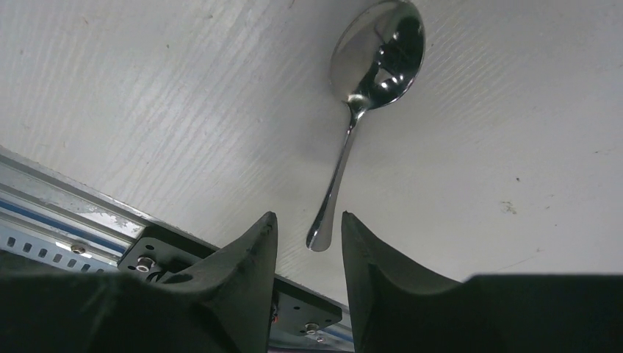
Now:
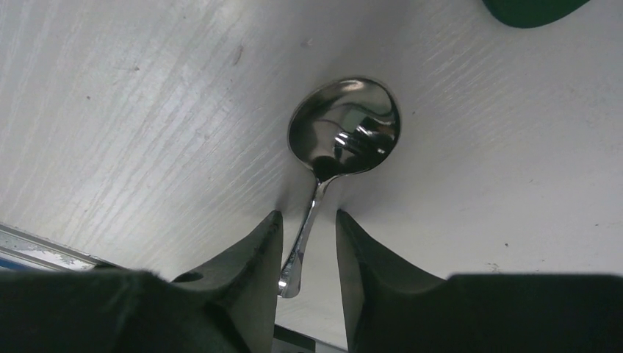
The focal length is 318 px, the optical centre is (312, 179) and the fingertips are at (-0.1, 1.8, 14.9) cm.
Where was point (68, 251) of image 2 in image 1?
[123, 212]
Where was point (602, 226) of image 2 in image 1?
[601, 154]
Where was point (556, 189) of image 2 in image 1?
[557, 116]
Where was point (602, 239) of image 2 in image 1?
[602, 168]
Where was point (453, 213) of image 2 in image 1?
[469, 145]
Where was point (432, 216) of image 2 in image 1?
[450, 149]
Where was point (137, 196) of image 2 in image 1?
[194, 144]
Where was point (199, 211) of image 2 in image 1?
[247, 156]
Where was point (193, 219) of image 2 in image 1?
[241, 166]
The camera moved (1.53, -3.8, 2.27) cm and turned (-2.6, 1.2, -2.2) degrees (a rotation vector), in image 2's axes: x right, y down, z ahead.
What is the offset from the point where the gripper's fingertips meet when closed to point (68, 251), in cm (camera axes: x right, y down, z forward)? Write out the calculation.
Match in image 1: (123, 212)
Lens distortion: small
With the camera's turn undone = (123, 212) rotated by (2.6, -1.2, 2.2) degrees = (114, 190)
Parallax in y = 190 - 251 = -61 px
Pixels from centre = 190 - 179 = 11 px
Depth = (focal length * move down - pixels from centre * move ahead) / parallax = (318 * (-3.8) - 11 * 2.27) / (-61) = (-1208.4 - 24.97) / (-61) = -1233.37 / (-61) = 20.2 cm
Right of the camera = (x - centre x) * depth / focal length = (68 - 312) * 20.2 / 318 = -15.5 cm
Down from the camera = (y - centre y) * depth / focal length = (251 - 179) * 20.2 / 318 = 4.6 cm
From the fingertips = (right, down, depth) - fingertips = (-15.5, 4.6, 20.2) - (-0.1, 1.8, 14.9) = (-15.4, 2.8, 5.3) cm
Would closing now pinch that exact spot? no
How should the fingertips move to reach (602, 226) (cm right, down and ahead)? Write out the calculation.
Match in image 1: (601, 154)
Lens distortion: small
With the camera's turn undone = (601, 154) rotated by (2.6, -1.2, 2.2) degrees = (591, 151)
Parallax in y = 151 - 226 = -75 px
Pixels from centre = 151 - 179 = -28 px
Depth = (focal length * move down - pixels from centre * move ahead) / parallax = (318 * (-3.8) - (-28) * 2.27) / (-75) = (-1208.4 - (-63.56)) / (-75) = -1144.84 / (-75) = 15.3 cm
Right of the camera: about 14.1 cm
Down from the camera: about 2.3 cm
From the fingertips = (right, down, depth) - fingertips = (14.1, 2.3, 15.3) - (-0.1, 1.8, 14.9) = (14.2, 0.5, 0.4) cm
Would closing now pinch that exact spot? no
